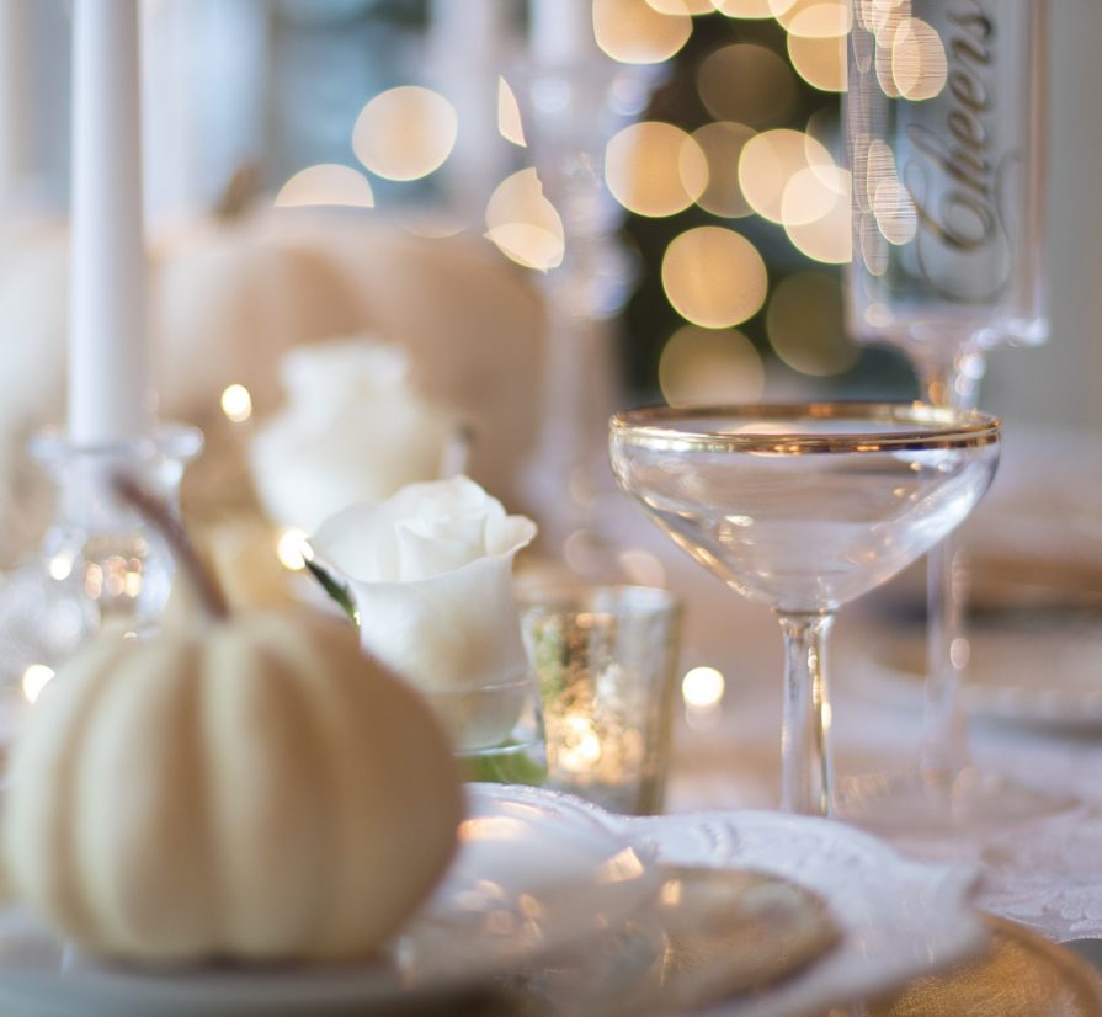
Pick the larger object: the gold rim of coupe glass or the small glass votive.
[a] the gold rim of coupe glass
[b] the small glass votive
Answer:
[a] the gold rim of coupe glass
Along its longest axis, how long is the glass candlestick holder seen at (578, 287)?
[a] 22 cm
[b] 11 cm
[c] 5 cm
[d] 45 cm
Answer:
[a] 22 cm
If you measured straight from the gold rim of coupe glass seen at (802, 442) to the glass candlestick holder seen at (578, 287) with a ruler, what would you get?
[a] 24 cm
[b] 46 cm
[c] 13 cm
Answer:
[b] 46 cm
